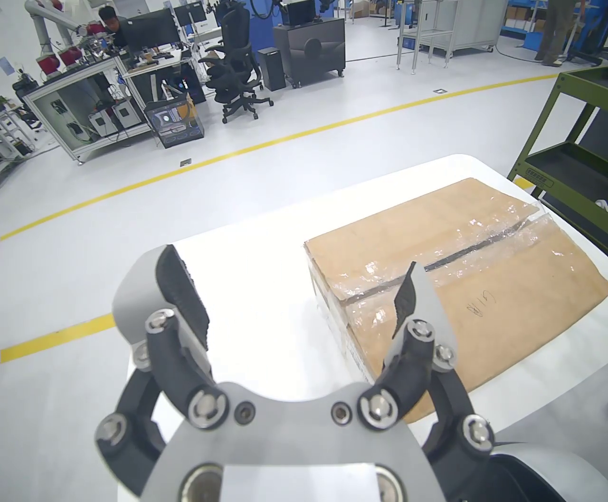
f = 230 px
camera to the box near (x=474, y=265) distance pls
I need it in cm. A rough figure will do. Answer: Around 27 centimetres.
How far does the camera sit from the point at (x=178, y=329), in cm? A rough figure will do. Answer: Around 8 centimetres.
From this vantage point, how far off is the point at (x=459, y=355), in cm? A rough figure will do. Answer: Around 22 centimetres.
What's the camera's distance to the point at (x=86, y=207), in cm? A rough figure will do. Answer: Around 203 centimetres.
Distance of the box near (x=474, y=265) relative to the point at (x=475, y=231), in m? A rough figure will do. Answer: Around 0.06 metres.
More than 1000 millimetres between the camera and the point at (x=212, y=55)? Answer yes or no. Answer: Yes.
